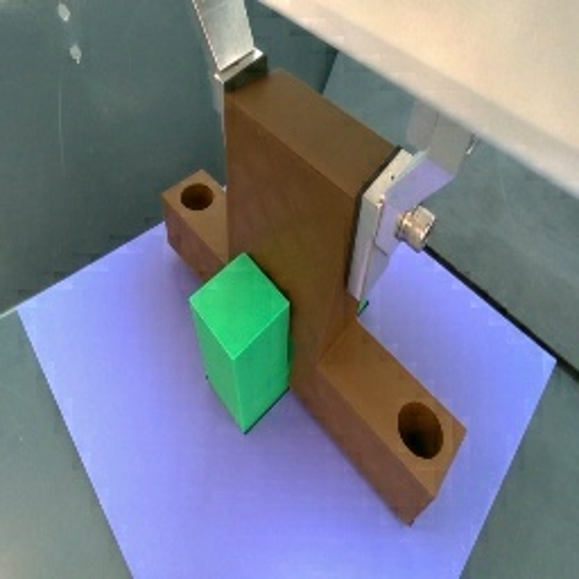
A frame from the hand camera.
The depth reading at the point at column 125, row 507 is 5.9 inches.
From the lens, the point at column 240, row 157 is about 5.3 inches away.
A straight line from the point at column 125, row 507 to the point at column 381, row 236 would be 5.3 inches long.
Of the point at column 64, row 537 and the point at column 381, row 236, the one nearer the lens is the point at column 381, row 236.
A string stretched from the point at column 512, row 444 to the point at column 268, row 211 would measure 6.2 inches.
